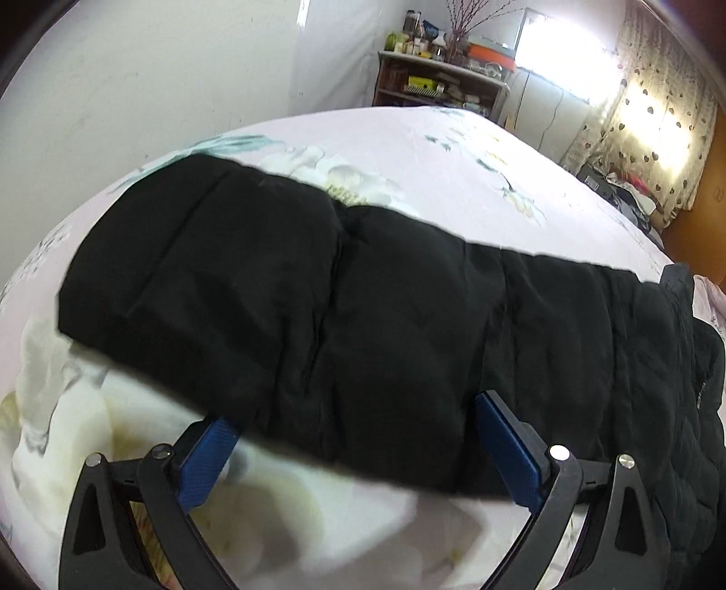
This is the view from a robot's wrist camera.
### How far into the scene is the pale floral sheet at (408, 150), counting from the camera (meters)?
about 0.210m

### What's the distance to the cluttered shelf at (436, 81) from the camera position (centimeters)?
about 113.9cm

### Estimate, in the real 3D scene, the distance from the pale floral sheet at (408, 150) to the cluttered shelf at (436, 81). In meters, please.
about 1.548m

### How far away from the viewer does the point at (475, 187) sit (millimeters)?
about 201mm

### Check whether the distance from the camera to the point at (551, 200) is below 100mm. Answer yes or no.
no

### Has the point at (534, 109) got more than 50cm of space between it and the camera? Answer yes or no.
yes

